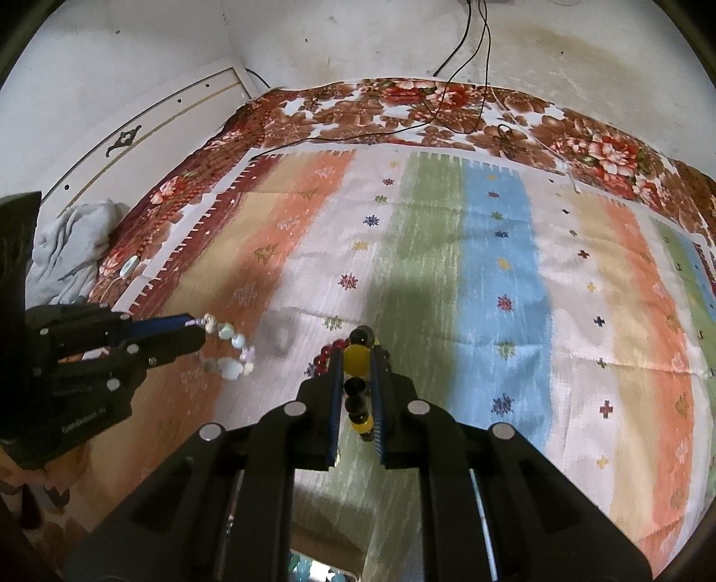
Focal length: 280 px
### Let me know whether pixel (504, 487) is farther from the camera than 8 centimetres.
no

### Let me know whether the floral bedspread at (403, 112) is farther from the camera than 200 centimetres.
no

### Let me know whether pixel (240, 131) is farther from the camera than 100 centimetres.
no

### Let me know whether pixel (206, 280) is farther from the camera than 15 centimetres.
yes

